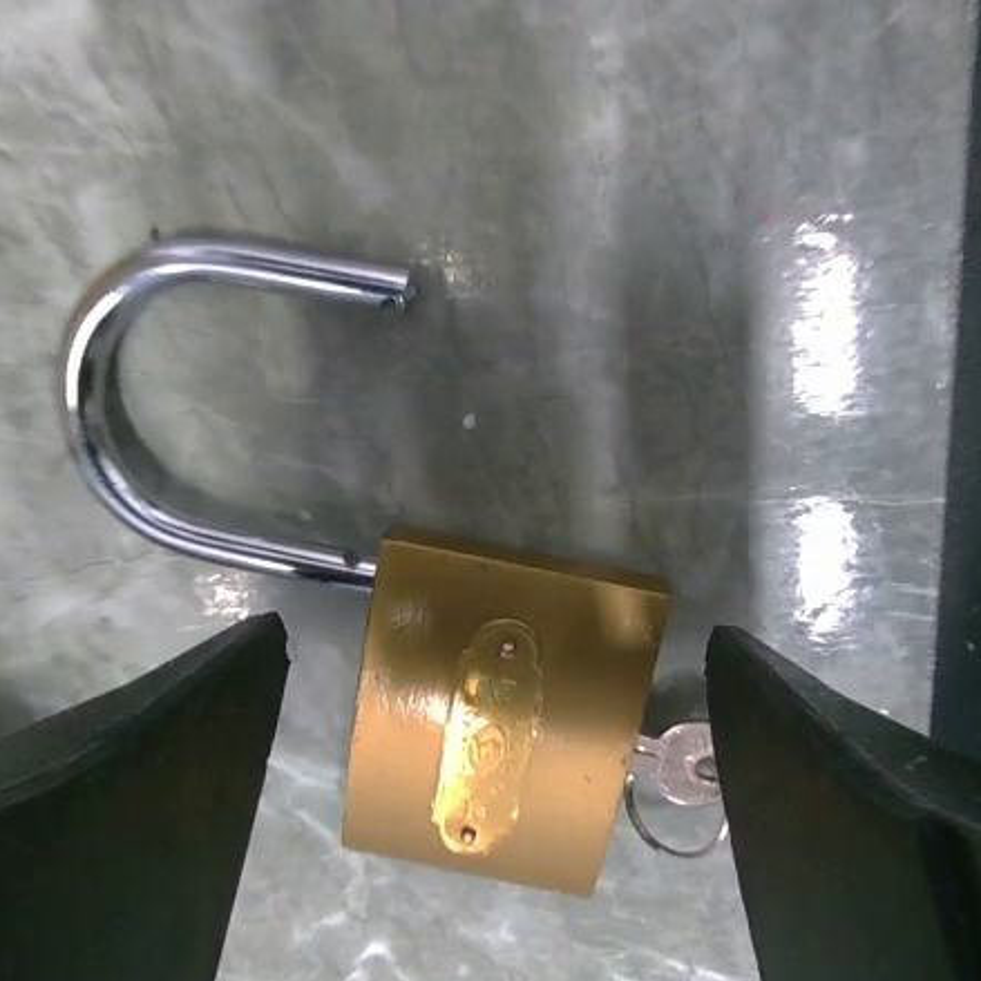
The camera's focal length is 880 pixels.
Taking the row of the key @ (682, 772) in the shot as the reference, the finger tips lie above it.
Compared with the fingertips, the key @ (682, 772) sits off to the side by 35 mm right.
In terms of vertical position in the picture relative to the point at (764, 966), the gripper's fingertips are further up.
